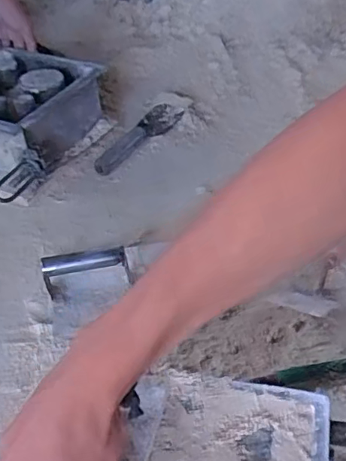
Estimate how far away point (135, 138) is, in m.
0.92
